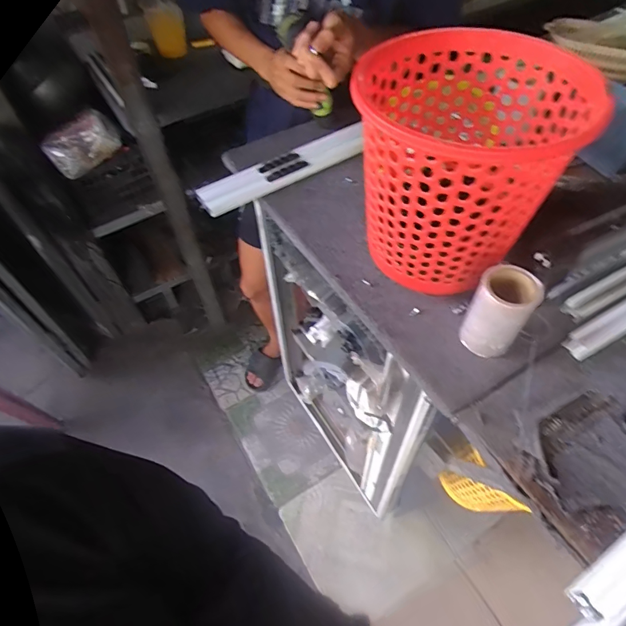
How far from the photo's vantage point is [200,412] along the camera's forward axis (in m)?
1.493

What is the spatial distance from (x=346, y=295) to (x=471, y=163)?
26.0cm

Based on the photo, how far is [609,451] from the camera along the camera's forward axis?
46.1 cm

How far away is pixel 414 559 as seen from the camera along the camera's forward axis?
4.211 ft

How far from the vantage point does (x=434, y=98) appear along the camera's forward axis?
56.4 centimetres

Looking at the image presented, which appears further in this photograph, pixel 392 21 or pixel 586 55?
pixel 586 55

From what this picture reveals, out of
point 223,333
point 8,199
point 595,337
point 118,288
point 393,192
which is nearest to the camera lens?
point 393,192

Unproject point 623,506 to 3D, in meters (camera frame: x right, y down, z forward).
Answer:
(0.314, 0.195, 0.432)

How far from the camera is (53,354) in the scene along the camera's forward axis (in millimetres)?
1451

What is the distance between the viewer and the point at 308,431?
4.875 feet

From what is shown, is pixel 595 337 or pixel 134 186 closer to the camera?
pixel 595 337

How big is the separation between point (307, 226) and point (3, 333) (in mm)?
1427

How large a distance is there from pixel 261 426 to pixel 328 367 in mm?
584

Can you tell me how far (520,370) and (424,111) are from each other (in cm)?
36.0

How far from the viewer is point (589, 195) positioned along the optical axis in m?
0.671

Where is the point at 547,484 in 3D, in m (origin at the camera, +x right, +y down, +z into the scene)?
(0.240, 0.176, 0.439)

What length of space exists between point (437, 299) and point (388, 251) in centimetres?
9.7

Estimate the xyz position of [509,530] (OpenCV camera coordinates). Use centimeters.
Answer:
(59.6, 66.0, 129.7)

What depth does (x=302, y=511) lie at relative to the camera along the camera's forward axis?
1361mm

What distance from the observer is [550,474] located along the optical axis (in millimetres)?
441

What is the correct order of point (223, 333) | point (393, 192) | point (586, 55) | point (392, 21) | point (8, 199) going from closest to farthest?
1. point (393, 192)
2. point (392, 21)
3. point (586, 55)
4. point (8, 199)
5. point (223, 333)

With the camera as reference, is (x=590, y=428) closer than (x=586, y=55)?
Yes

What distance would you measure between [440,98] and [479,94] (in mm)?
48
